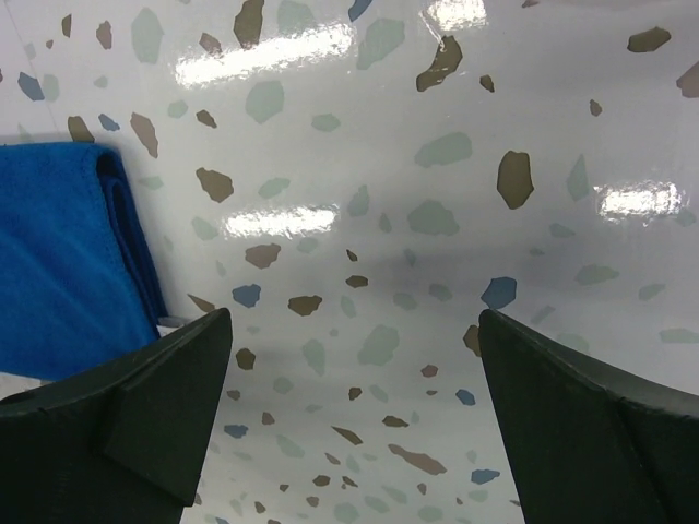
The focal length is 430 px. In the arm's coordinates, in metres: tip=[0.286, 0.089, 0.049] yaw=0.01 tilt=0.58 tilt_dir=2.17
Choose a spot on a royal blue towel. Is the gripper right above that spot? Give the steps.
Royal blue towel: pixel (81, 299)
Going straight down, the gripper lands at: (388, 274)
Error right in the picture ≈ -0.175 m
Error up in the picture ≈ -0.035 m
Picture right, in the arm's axes = (cos(yaw), sin(yaw)) = (cos(0.01), sin(0.01)) = (1.000, 0.010)
Picture up, in the arm's axes = (-sin(yaw), cos(yaw)) = (-0.010, 1.000)
Move = error right × picture right + error up × picture up = -0.175 × (1.000, 0.010) + (-0.035) × (-0.010, 1.000) = (-0.175, -0.037) m
New position = tip + move = (0.286, 0.089) + (-0.175, -0.037) = (0.111, 0.052) m
Length of the move = √((-0.175)² + (-0.037)²) = 0.179 m
Lined up (within 0.02 m)? 0.179 ≥ 0.02, so no
